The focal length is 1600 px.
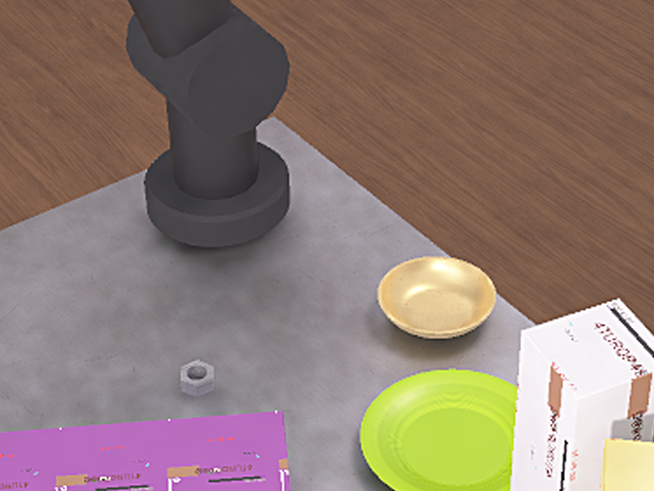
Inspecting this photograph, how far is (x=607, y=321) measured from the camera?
1037 millimetres

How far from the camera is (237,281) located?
1.38 m

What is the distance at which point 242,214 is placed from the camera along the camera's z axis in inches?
55.14

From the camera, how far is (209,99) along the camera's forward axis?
1320mm

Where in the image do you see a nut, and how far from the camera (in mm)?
[197, 372], 1285 mm

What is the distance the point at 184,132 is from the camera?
1.38 meters

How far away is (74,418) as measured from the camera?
4.122 ft

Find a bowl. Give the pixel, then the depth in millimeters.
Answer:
(437, 297), 1354 millimeters
